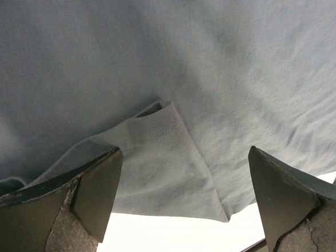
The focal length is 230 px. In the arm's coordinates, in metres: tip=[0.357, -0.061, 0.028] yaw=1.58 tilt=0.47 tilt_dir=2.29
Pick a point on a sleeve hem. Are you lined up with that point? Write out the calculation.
Sleeve hem: at (154, 132)
Where the gripper would land: (175, 139)
Offset right in the image: about -0.015 m
Offset up in the image: about 0.010 m
Image right, in the arm's axes = (cos(yaw), sin(yaw)) = (cos(1.58), sin(1.58)) = (-0.009, 1.000)
Image up, in the arm's axes = (-sin(yaw), cos(yaw)) = (-1.000, -0.009)
Move = offset right * image right + offset up * image up = -0.015 * (-0.009, 1.000) + 0.010 * (-1.000, -0.009) = (-0.010, -0.015) m
New position = tip + move = (0.357, -0.061) + (-0.010, -0.015) = (0.347, -0.076) m
Length of the move = sqrt((-0.010)^2 + (-0.015)^2) = 0.018 m
Lined up (within 0.02 m)? 0.018 < 0.02, so yes
